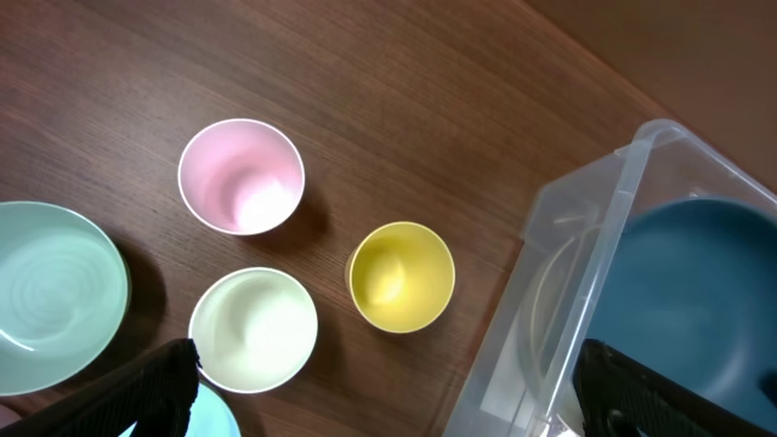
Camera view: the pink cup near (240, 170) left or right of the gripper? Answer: Left.
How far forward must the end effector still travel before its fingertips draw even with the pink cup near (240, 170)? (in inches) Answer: 9.5 in.
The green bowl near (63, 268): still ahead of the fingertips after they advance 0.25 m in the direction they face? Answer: No.
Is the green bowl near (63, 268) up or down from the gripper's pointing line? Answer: Down.
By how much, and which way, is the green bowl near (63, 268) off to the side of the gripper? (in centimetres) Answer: 24.2 cm to the left.
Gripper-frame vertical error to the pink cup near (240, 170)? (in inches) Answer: 1.4 in down.
